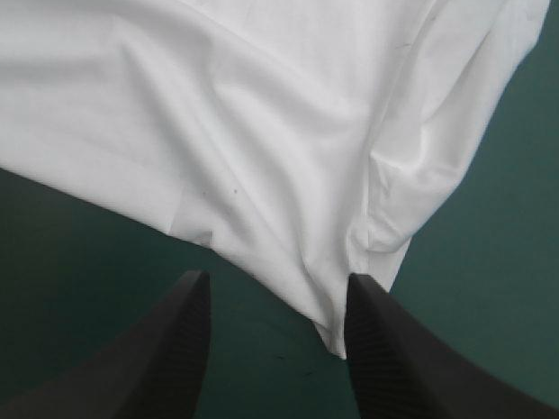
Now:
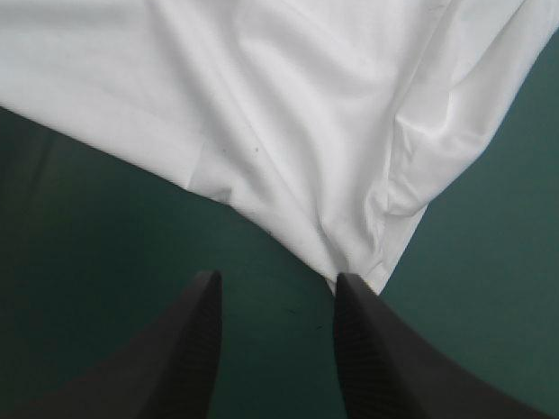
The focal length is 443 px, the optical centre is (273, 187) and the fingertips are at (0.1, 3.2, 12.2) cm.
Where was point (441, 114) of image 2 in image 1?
[415, 149]
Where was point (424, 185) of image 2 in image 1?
[403, 220]
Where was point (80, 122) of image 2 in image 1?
[59, 171]
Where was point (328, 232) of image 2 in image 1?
[311, 272]
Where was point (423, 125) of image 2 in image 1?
[398, 160]
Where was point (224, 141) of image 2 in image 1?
[203, 184]
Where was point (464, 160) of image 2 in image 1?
[441, 193]
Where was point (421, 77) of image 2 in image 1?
[392, 113]
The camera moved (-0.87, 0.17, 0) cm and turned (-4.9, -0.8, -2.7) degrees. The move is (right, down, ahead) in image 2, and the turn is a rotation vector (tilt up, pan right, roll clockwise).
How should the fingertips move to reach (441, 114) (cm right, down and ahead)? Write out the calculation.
In image 1: (415, 149)
Lens distortion: small
With the camera's turn undone = (415, 149) rotated by (4.9, 0.8, 2.7) degrees = (426, 117)
Disparity in x = 426 - 441 = -15 px
Pixels from centre = 426 - 273 = 153 px
Depth = (focal length * move right - pixels from centre * move ahead) / disparity = (443 * (-0.87) - 153 * 0) / (-15) = (-385.41 - 0) / (-15) = -385.41 / (-15) = 25.7 cm
Right of the camera = (x - centre x) * depth / focal length = (441 - 273) * 25.7 / 443 = 9.7 cm
Down from the camera = (y - centre y) * depth / focal length = (114 - 187) * 25.7 / 443 = -4.2 cm
From the fingertips = (right, down, depth) - fingertips = (9.7, -4.2, 25.7) - (0.1, 3.2, 12.2) = (9.6, -7.4, 13.5) cm
Between the fingers? no
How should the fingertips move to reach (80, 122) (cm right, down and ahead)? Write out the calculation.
In image 1: (59, 171)
Lens distortion: small
With the camera's turn undone = (59, 171) rotated by (4.9, 0.8, 2.7) degrees = (67, 123)
Disparity in x = 67 - 80 = -13 px
Pixels from centre = 67 - 273 = -206 px
Depth = (focal length * move right - pixels from centre * move ahead) / disparity = (443 * (-0.87) - (-206) * 0) / (-13) = (-385.41 - 0) / (-13) = -385.41 / (-13) = 29.6 cm
Right of the camera ≈ -12.7 cm
Down from the camera ≈ -4.3 cm
From the fingertips = (right, down, depth) - fingertips = (-12.7, -4.3, 29.6) - (0.1, 3.2, 12.2) = (-12.8, -7.5, 17.4) cm
Between the fingers? no
